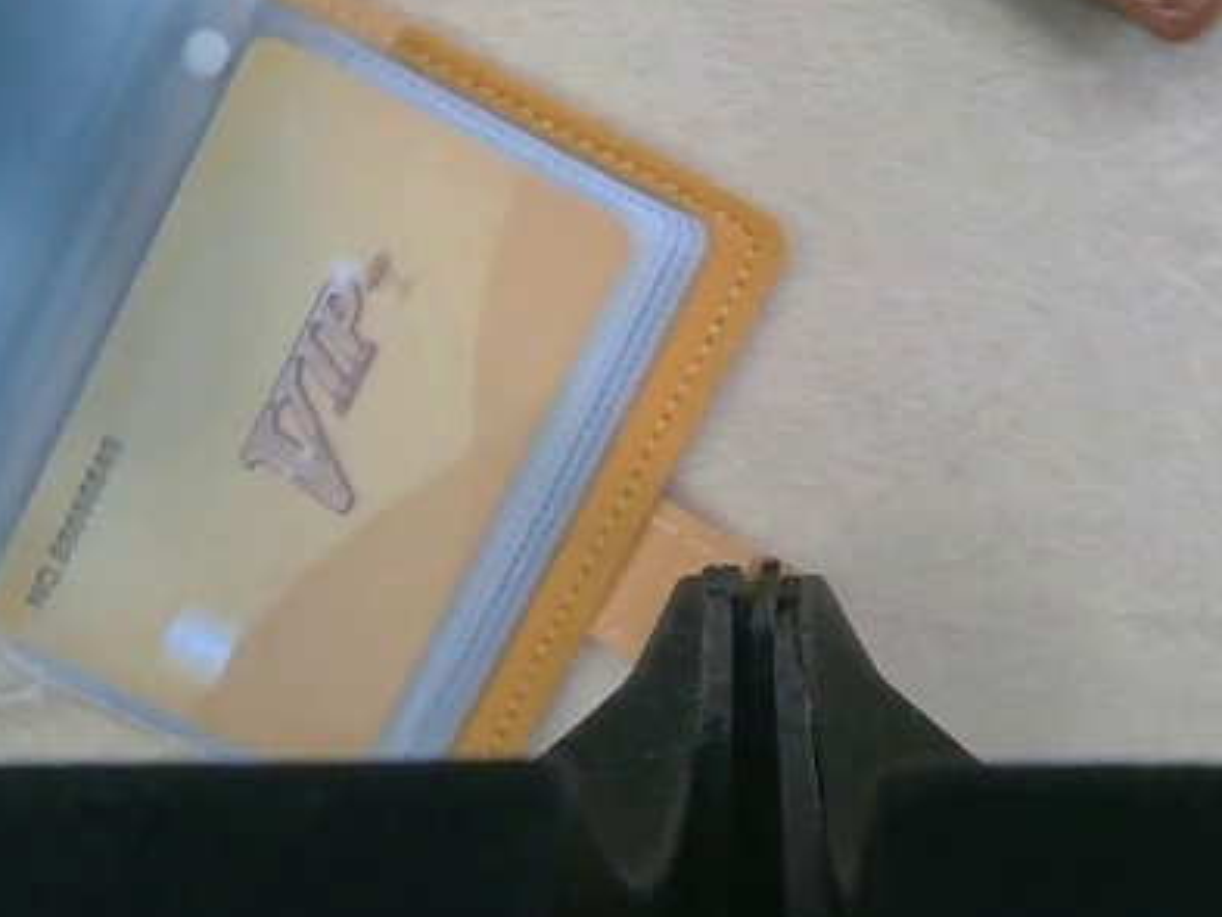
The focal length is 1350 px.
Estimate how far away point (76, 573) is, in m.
0.17
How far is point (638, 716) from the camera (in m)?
0.10
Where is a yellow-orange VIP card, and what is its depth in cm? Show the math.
Position in the image: (352, 402)
Edges: (191, 731), (490, 119)
Apparent size = √((490 − 191)² + (731 − 119)²) = 681 px
Physical size ≈ 9.1 cm
Depth = focal length × physical size / apparent size = 1350 × 9.1 / 681 = 18.0 cm
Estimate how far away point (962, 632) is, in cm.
19.8
